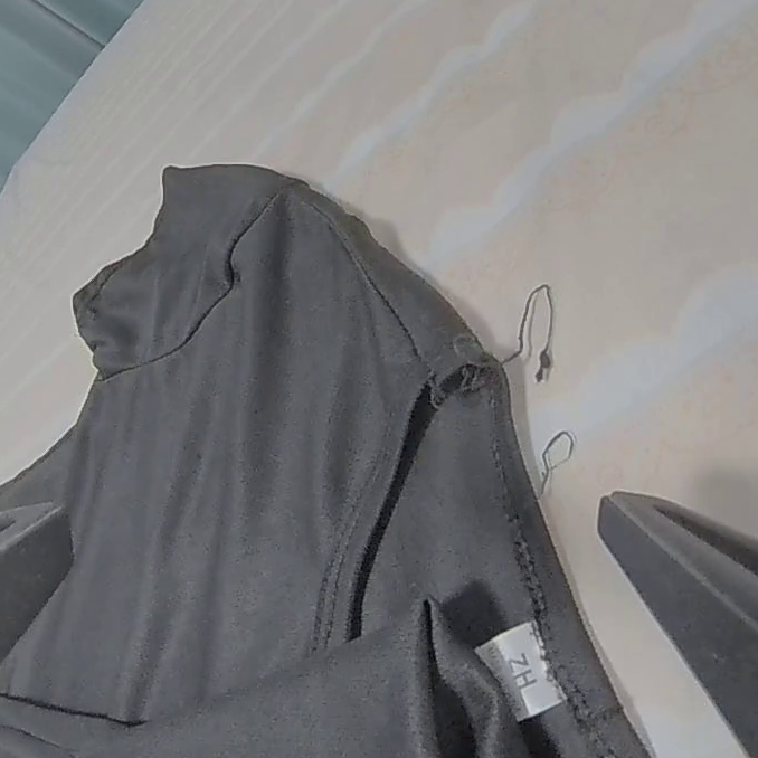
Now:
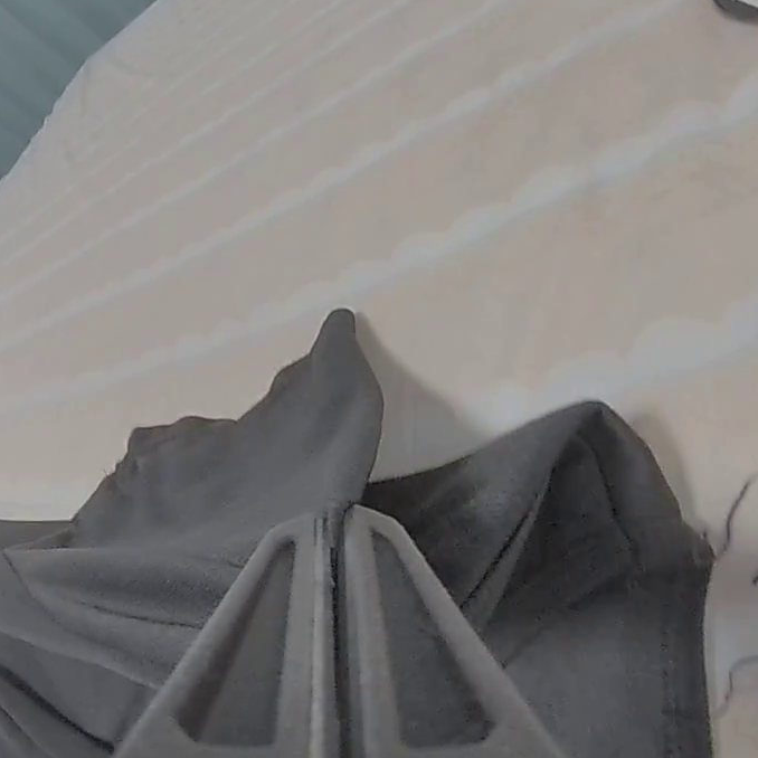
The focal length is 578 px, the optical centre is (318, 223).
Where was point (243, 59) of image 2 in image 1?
[143, 125]
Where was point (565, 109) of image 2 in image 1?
[372, 84]
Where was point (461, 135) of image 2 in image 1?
[302, 130]
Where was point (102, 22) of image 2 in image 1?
[23, 128]
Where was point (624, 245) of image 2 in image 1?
[416, 169]
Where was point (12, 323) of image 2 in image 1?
out of view
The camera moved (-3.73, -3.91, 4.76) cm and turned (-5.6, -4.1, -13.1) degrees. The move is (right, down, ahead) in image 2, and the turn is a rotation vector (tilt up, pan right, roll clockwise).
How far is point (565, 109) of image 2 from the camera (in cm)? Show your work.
In image 1: (372, 84)
Lens distortion: too large to triangulate
Estimated depth ~ 22.8 cm
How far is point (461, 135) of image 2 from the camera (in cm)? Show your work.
In image 1: (302, 130)
Lens distortion: small
Corrected for the turn = (302, 130) rotated by (5.6, 4.1, 13.1) degrees = (372, 75)
Shift in x = 372 - 461 = -89 px
Pixels from centre = 372 - 318 = 54 px
Depth = (focal length * move right - pixels from centre * move ahead) / shift = (578 * (-3.73) - 54 * 4.76) / (-89) = (-2155.94 - 257.04) / (-89) = -2412.98 / (-89) = 27.1 cm
